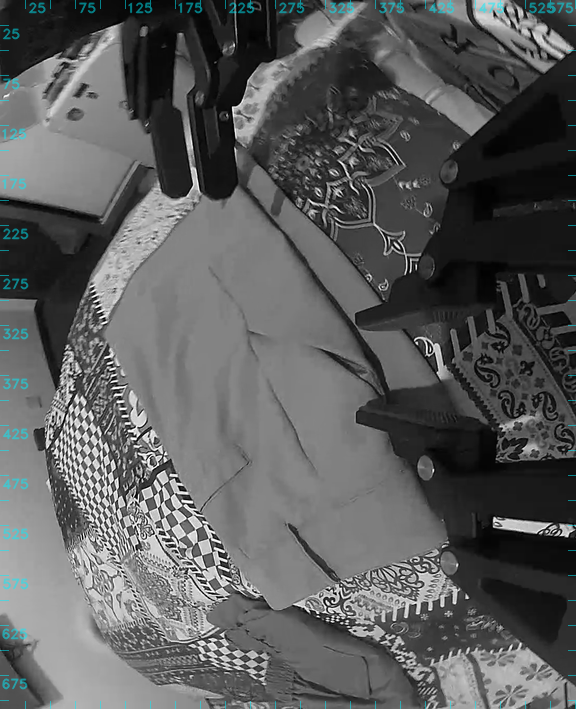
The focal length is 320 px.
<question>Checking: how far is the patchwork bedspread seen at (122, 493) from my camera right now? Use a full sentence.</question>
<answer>The camera's distance to the patchwork bedspread seen at (122, 493) comes out to 37.9 centimetres.</answer>
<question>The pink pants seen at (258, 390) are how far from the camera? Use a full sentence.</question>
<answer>From the viewpoint of this photo, the pink pants seen at (258, 390) are 18.4 centimetres away.</answer>
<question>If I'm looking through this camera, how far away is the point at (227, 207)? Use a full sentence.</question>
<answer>The z-distance from the camera to the point at (227, 207) is 19.6 centimetres.</answer>
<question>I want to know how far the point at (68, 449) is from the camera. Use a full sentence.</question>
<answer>From the viewpoint of this photo, the point at (68, 449) is 46.5 centimetres away.</answer>
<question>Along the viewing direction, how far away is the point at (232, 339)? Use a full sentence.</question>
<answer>The camera depth at the point at (232, 339) is 20.0 centimetres.</answer>
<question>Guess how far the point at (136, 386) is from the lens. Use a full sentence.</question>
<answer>The range from the camera to the point at (136, 386) is 31.0 centimetres.</answer>
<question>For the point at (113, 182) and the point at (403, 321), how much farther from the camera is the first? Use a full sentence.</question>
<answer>The additional distance from the camera to the point at (113, 182), beyond the point at (403, 321), is 101.2 centimetres.</answer>
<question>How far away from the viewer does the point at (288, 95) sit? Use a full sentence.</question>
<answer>The point at (288, 95) appears at a camera distance of 20.0 centimetres.</answer>
